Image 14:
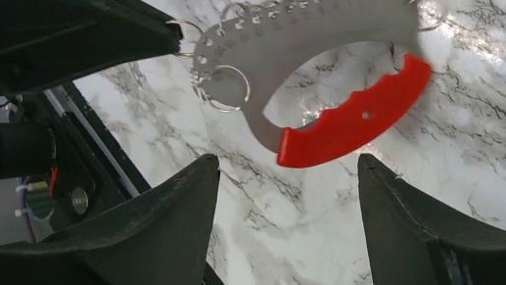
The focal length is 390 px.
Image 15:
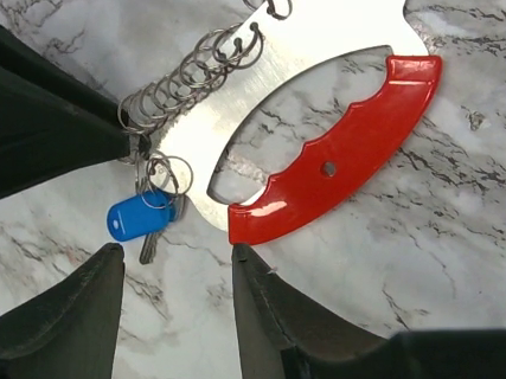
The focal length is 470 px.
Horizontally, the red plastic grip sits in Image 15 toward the right.
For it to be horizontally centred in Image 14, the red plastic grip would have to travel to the left.
